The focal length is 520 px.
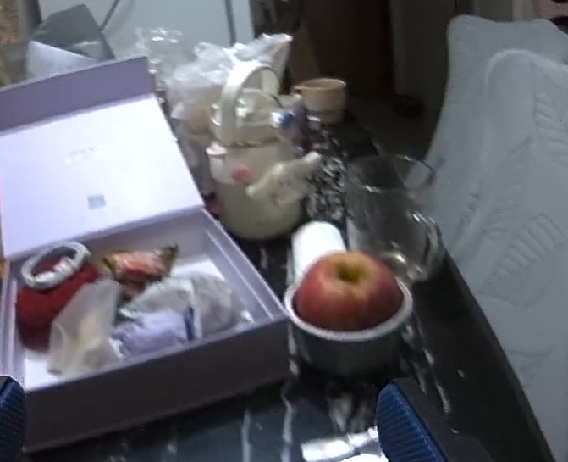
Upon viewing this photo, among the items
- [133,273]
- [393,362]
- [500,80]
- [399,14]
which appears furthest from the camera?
[399,14]

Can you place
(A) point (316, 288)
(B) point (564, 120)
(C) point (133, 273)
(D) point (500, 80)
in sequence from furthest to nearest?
(D) point (500, 80) > (B) point (564, 120) > (C) point (133, 273) > (A) point (316, 288)

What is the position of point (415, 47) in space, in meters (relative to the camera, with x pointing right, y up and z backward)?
(0.993, 1.325, -3.593)

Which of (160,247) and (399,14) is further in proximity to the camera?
(399,14)

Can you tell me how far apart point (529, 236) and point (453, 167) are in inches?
18.16

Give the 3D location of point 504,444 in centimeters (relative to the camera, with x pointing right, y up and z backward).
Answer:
(15.8, -14.4, -31.9)

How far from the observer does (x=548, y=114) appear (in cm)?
53.0

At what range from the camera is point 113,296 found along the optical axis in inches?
15.52

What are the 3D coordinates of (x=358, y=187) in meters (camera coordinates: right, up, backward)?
(0.065, 0.037, -0.448)

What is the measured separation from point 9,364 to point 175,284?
0.153 meters

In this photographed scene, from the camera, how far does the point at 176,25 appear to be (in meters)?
1.133

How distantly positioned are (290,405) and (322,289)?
89mm

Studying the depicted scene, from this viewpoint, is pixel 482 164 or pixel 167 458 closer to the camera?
pixel 167 458

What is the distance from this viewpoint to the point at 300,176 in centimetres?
55.9

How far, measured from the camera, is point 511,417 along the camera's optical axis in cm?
33.9

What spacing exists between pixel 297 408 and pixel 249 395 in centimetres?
4.0

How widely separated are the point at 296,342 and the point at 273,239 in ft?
0.695

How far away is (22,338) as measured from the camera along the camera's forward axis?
0.431m

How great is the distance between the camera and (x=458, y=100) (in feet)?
3.310

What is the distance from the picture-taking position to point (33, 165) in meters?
0.564

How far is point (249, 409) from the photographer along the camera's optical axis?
0.370 meters

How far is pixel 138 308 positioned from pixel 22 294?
0.383 ft

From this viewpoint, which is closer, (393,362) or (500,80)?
(393,362)
